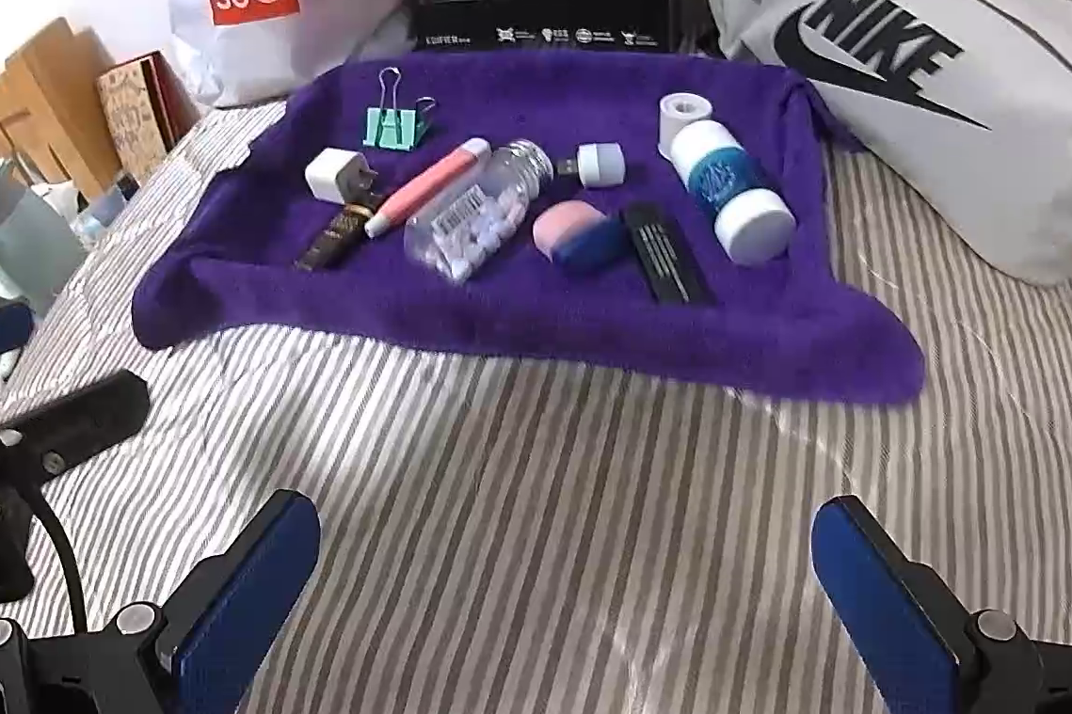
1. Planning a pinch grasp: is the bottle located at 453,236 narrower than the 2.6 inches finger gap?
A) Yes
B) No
A
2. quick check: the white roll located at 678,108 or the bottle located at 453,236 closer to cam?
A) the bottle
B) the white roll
A
